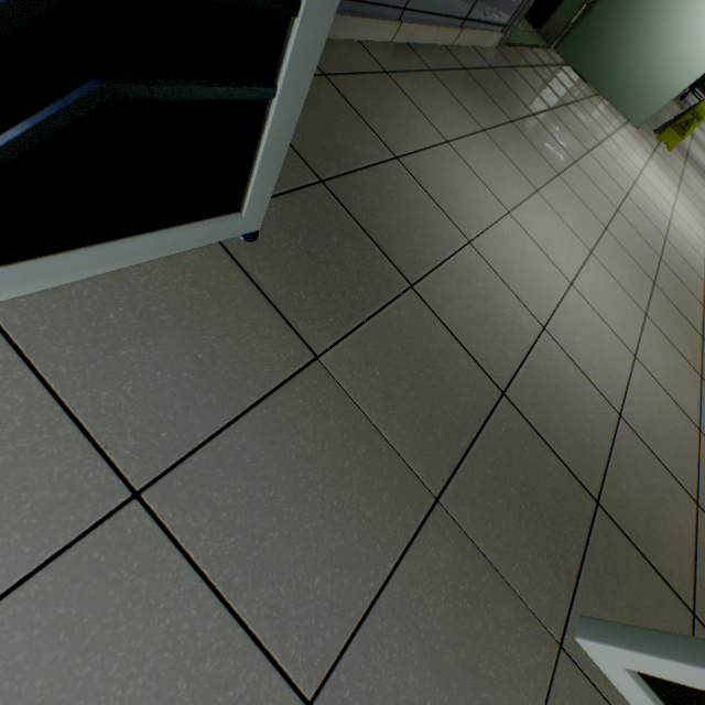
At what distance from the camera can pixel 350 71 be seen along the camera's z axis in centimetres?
172

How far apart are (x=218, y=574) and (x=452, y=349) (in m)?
0.92

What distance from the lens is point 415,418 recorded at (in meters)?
1.03

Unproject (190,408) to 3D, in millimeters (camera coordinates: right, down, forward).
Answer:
(-352, 120, 763)

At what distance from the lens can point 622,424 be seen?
1.52 meters

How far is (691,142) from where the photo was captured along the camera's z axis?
663cm

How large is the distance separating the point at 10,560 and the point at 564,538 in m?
1.34

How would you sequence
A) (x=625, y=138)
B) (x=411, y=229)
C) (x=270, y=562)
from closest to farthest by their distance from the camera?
(x=270, y=562) < (x=411, y=229) < (x=625, y=138)

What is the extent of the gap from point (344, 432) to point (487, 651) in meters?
0.62

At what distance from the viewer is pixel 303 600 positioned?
710mm

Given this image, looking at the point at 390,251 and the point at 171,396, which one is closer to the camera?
the point at 171,396

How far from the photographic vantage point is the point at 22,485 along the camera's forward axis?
595mm

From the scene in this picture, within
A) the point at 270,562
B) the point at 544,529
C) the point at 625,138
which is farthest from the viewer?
the point at 625,138

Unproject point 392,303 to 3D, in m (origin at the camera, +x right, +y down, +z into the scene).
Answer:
(0.13, -0.16, 1.18)

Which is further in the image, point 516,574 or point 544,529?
point 544,529

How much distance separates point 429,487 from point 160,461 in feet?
2.16

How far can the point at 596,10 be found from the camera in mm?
3748

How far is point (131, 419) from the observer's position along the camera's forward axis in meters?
0.71

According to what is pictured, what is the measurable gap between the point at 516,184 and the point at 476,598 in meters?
2.09

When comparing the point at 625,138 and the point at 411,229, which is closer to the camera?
the point at 411,229

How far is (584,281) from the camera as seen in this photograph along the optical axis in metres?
1.94

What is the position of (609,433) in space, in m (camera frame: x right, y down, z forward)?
(1.06, 0.33, 1.45)

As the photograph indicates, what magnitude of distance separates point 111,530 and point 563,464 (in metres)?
1.32
